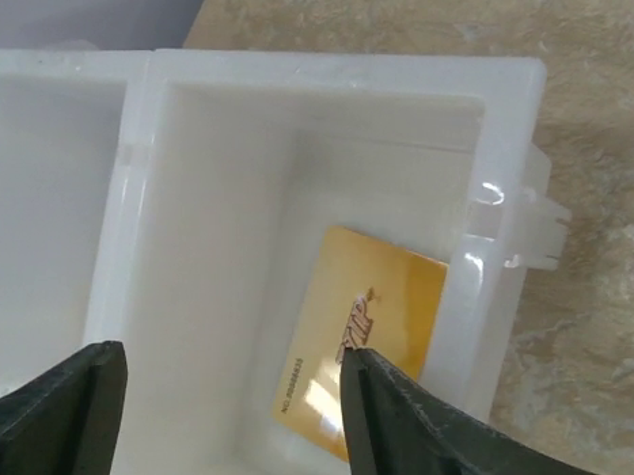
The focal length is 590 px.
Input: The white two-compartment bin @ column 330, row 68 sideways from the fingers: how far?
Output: 2.5 cm right
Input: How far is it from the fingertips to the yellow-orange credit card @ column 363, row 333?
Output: 8.8 cm
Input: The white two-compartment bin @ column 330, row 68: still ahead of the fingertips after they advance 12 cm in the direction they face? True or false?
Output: false
